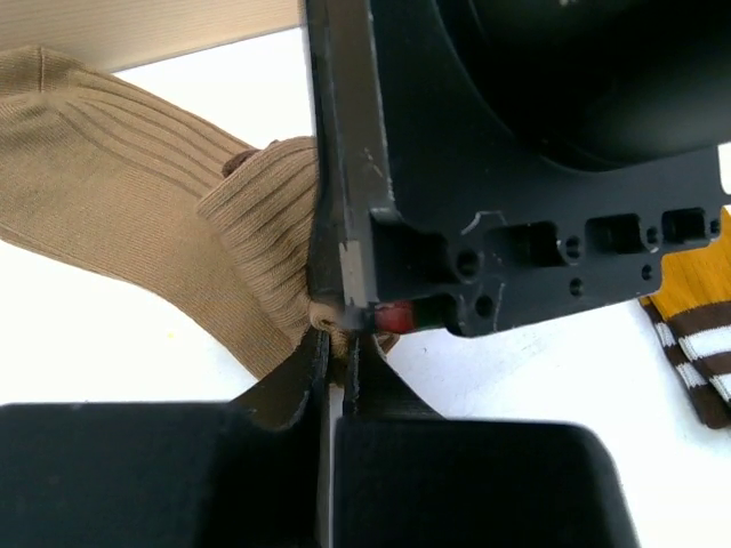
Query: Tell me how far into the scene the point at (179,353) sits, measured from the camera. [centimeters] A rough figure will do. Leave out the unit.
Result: 15
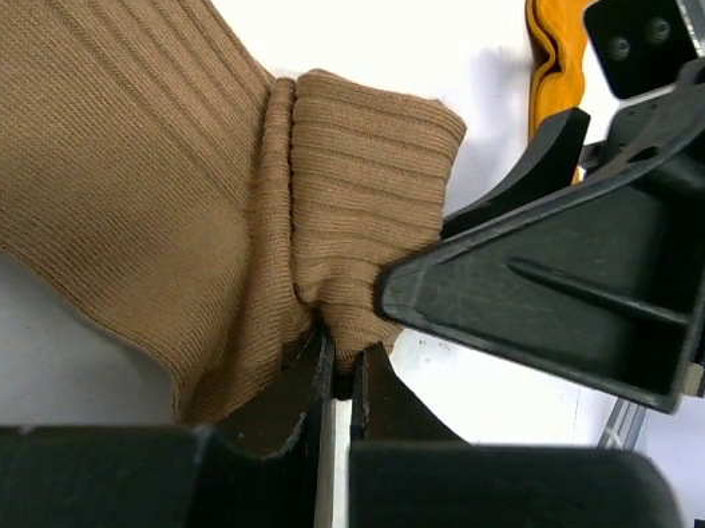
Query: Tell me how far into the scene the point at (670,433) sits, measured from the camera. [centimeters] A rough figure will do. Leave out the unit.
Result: 63
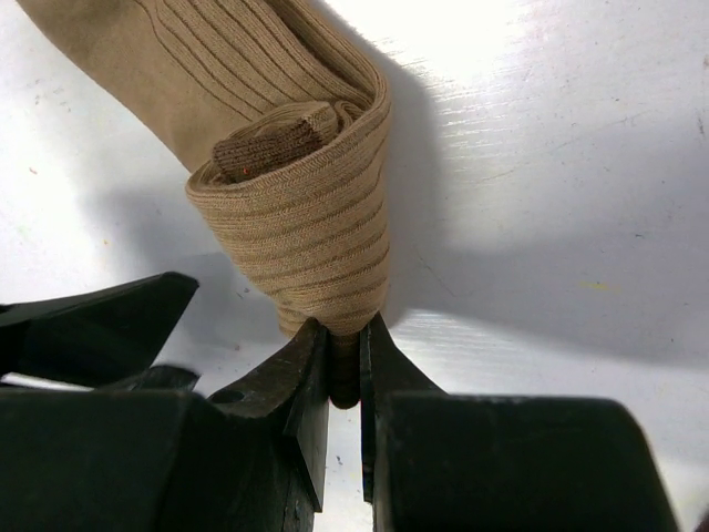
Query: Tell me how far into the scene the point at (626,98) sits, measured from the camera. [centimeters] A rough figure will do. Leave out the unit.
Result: 10
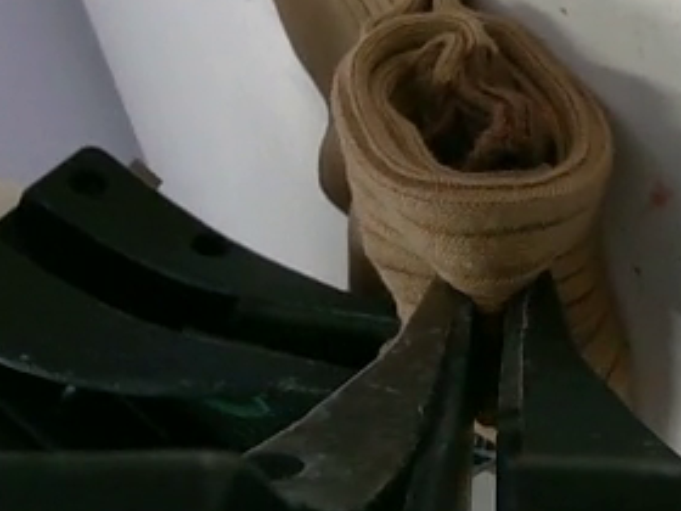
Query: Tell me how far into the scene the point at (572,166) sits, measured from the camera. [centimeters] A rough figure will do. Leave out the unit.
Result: 13
